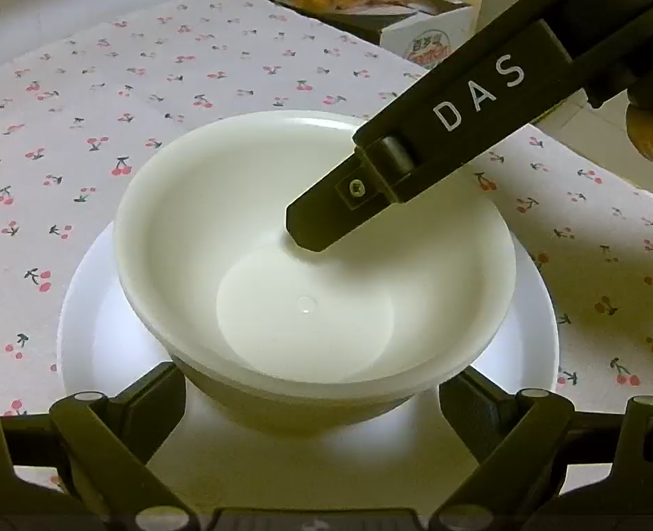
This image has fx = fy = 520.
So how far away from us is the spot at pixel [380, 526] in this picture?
59 mm
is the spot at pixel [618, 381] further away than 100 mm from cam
yes
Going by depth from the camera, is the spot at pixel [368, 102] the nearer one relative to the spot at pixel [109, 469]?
no
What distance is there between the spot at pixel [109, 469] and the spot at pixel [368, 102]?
324 mm
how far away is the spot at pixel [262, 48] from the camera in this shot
404 mm
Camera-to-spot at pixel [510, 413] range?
105 mm
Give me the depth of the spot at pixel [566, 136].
934 mm
